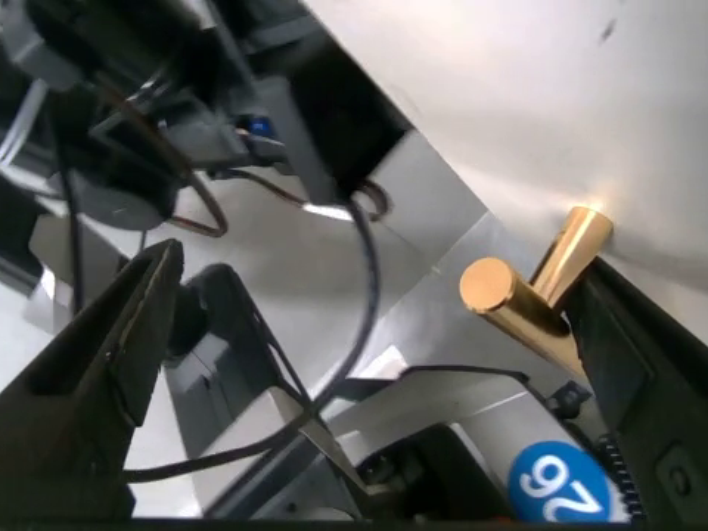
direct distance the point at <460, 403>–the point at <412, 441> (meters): 0.08
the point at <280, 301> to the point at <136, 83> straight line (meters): 0.64
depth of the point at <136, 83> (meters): 0.21
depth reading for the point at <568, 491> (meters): 0.50
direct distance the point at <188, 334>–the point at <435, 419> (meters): 0.32
